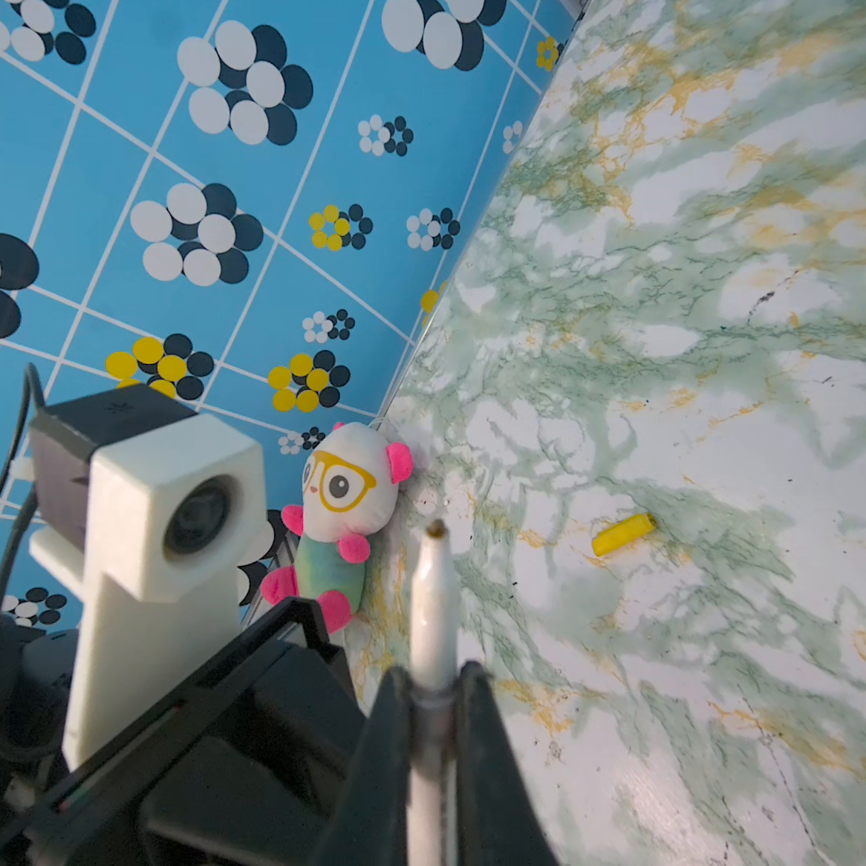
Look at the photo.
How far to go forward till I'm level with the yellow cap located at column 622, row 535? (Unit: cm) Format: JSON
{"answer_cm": 18.3}
